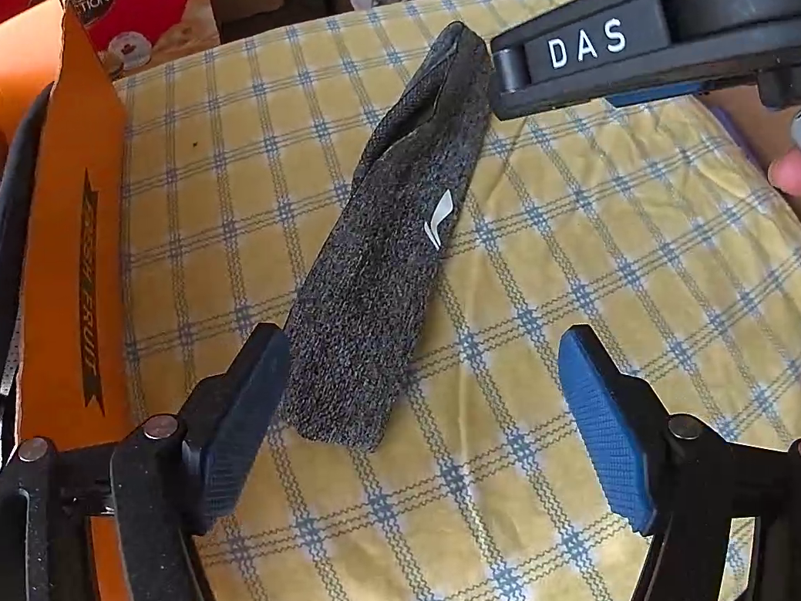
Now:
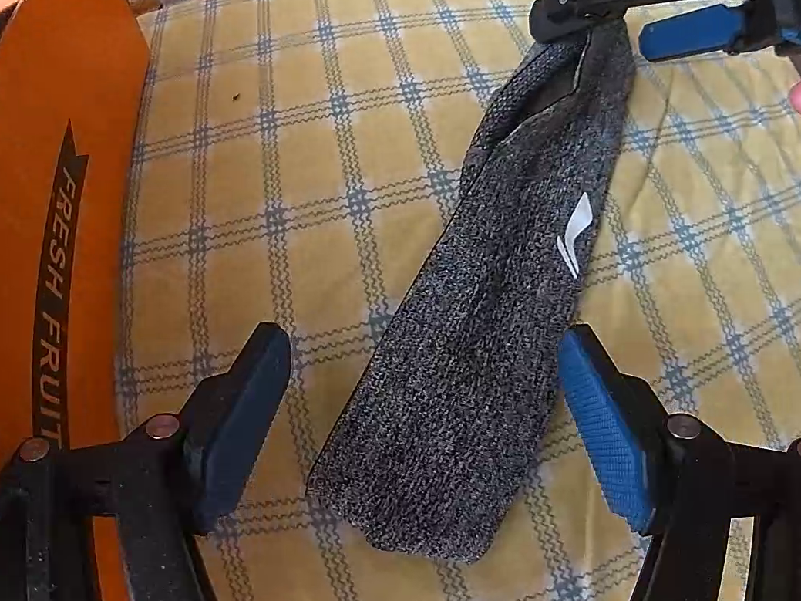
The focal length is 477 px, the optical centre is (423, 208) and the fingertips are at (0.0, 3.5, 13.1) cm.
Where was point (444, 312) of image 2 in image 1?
[338, 273]
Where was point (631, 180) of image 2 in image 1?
[488, 177]
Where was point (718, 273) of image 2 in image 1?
[563, 240]
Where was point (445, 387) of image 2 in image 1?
[341, 321]
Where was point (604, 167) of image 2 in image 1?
[465, 170]
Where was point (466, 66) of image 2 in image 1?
[363, 106]
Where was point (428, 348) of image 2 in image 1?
[328, 296]
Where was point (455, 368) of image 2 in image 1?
[347, 309]
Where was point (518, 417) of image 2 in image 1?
[393, 340]
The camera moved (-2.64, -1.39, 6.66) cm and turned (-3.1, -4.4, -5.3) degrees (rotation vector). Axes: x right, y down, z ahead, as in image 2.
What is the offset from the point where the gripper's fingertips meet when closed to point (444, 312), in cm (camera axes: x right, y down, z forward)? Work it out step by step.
Same point in image 1: (338, 273)
Lens distortion: small
Corrected for the turn = (338, 273) rotated by (3.1, 4.4, 5.3) degrees = (371, 240)
Disparity in x = 371 − 444 = -73 px
Pixels from centre = 371 − 423 = -52 px
Depth = (focal length × move right − pixels from centre × move ahead) ÷ disparity = (477 × (-2.64) − (-52) × 6.66) ÷ (-73) = (-1259.28 − (-346.32)) ÷ (-73) = -912.96 ÷ (-73) = 12.5 cm
Right of the camera = (x − centre x) × depth ÷ focal length = (444 − 423) × 12.5 ÷ 477 = 0.6 cm
Down from the camera = (y − centre y) × depth ÷ focal length = (312 − 208) × 12.5 ÷ 477 = 2.7 cm
From the fingertips = (right, down, depth) − fingertips = (0.6, 2.7, 12.5) − (0.0, 3.5, 13.1) = (0.6, -0.8, -0.6) cm
Is that point where the fingertips would close? yes
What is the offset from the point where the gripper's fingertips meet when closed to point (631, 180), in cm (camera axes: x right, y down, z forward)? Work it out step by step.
Same point in image 1: (488, 177)
Lens distortion: too large to triangulate
Depth ≈ 17.1 cm
Right of the camera ≈ 8.0 cm
Down from the camera ≈ -1.1 cm
From the fingertips = (right, down, depth) − fingertips = (8.0, -1.1, 17.1) − (0.0, 3.5, 13.1) = (8.0, -4.6, 4.0) cm
Is that point where the fingertips would close? no
